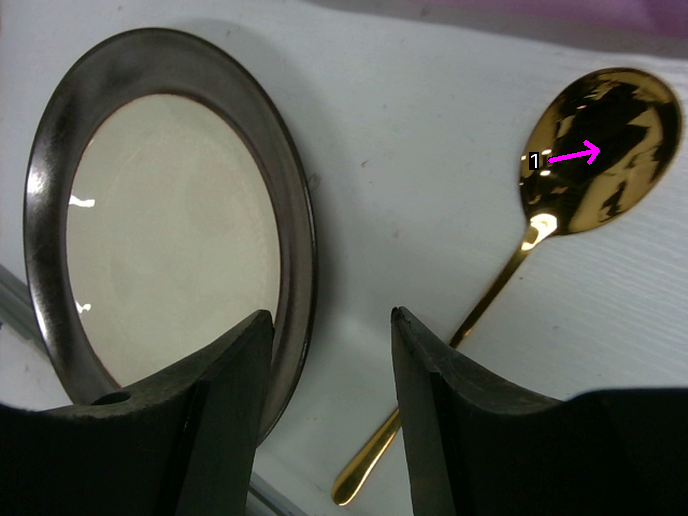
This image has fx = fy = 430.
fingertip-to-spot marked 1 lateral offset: 8.6 centimeters to the right
